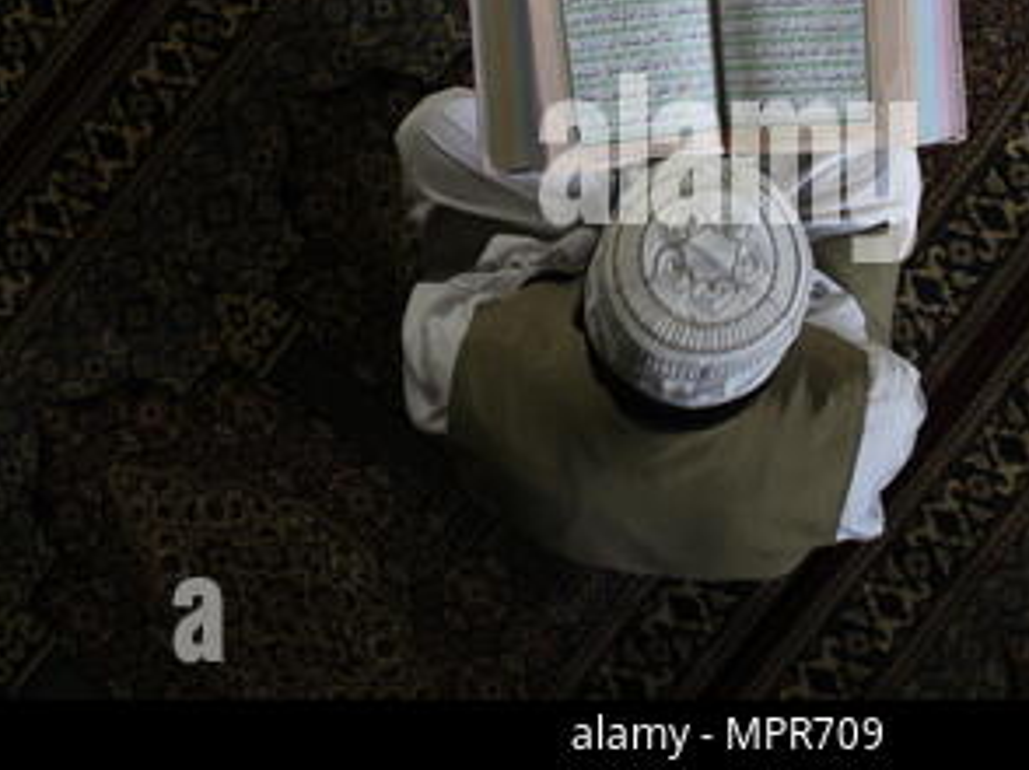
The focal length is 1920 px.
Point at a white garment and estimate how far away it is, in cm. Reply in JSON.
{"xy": [565, 253], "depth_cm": 176.6}
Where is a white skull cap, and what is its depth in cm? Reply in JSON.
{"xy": [698, 281], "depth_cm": 144.3}
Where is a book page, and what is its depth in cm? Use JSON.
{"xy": [624, 8], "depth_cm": 168.6}
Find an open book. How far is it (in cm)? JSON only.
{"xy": [715, 8], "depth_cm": 170.4}
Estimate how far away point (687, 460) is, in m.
1.543
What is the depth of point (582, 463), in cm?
155.7
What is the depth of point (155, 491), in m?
2.138
